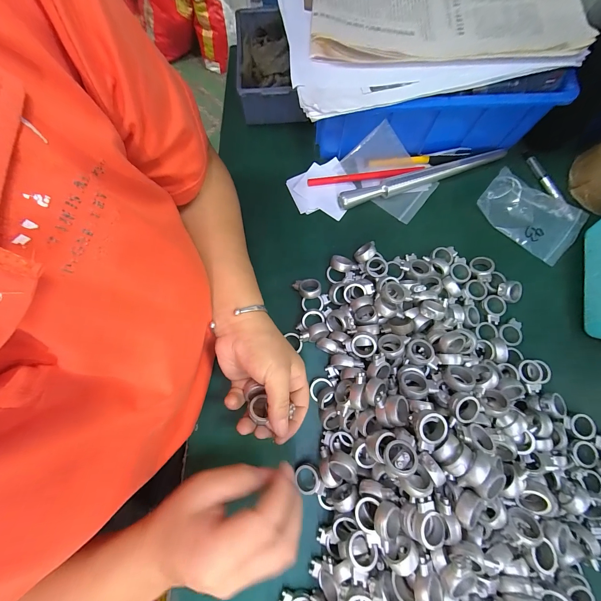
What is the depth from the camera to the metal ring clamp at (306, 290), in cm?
31.8
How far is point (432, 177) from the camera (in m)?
0.343
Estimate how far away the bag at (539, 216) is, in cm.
34.0
